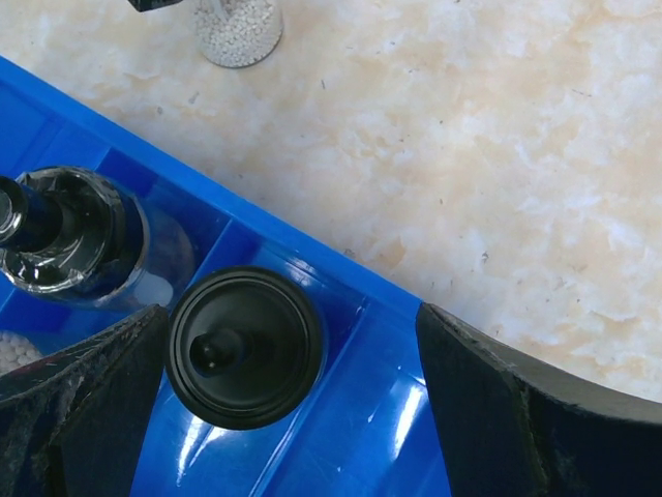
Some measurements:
Query: Quick check: how far is the dark bottle at <71, 243> from the surface at <5, 445>?
Result: 125 mm or so.
Query: Quick check: how far is the surface at <370, 390> from the surface at <83, 393>?
Result: 207 mm or so.
Query: Quick check: how far is the surface at <226, 354> from the surface at <151, 257>?
Result: 98 mm or so.
Query: Quick check: how far is the surface at <307, 426> from the surface at <1, 334>?
Result: 170 mm or so.
